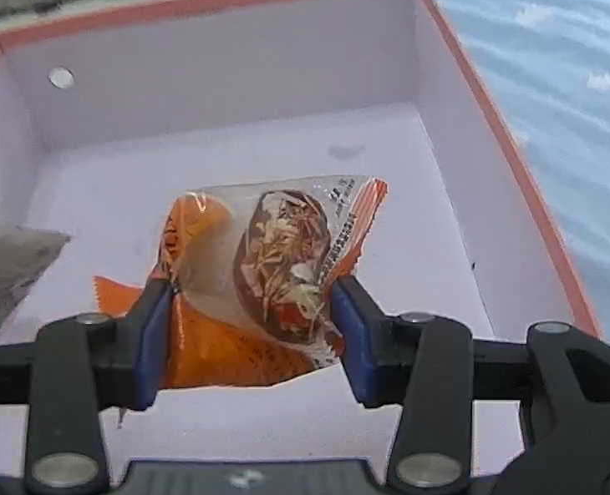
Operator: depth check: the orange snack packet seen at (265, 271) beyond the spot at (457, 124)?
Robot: No.
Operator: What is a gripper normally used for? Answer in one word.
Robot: Grasping
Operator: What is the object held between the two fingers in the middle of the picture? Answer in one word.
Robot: Packet
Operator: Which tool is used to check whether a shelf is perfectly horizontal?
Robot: A spirit level
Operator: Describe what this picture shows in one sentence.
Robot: A black gripper with blue-padded fingers is holding a clear and orange food packet inside a pale box with a reddish-orange rim, with a light blue patterned surface beside it.
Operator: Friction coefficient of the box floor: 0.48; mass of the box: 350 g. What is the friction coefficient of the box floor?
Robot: 0.48
